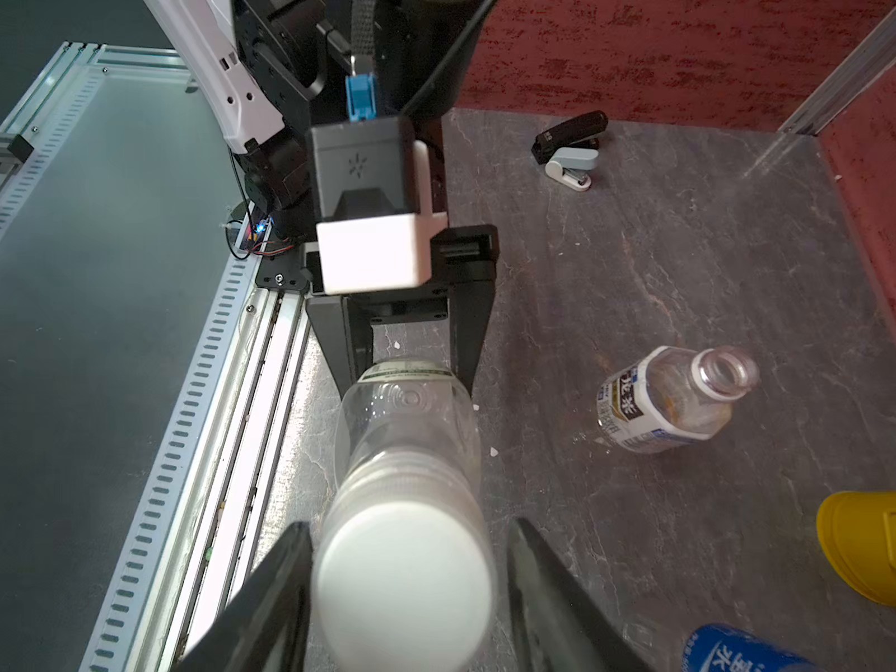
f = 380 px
Operator: Which should a helper touch first if told to work through the objects from left to right in this photo, the wide white cap near (404, 582) or the white-labelled bottle near (664, 407)? Answer in JSON.
Robot: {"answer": "the wide white cap"}
Operator: Hauling the wide white cap near (404, 582) over to the white-labelled bottle near (664, 407), which side of the wide white cap near (404, 582) is the leading side, left or right? Answer in JSON.
Robot: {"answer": "right"}
